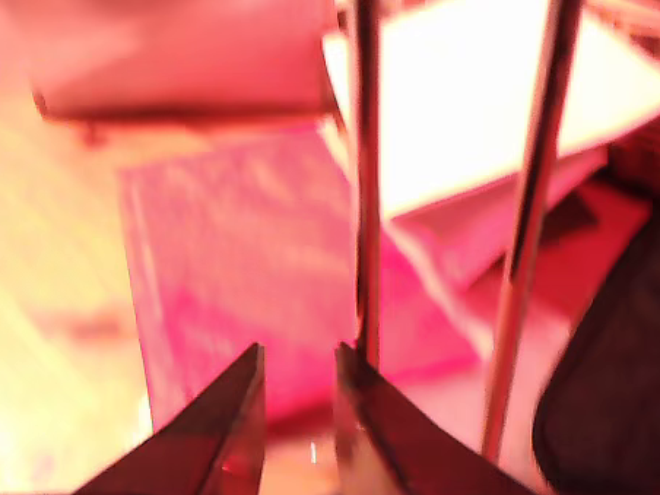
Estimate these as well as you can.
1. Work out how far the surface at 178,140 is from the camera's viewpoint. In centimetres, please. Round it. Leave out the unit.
51
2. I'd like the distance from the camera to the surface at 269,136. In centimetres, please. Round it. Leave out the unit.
50
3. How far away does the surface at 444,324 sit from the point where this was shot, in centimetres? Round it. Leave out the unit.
34
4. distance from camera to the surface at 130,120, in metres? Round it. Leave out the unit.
0.54
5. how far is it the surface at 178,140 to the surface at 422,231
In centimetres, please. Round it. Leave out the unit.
24
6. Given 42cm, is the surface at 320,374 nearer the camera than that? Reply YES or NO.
YES
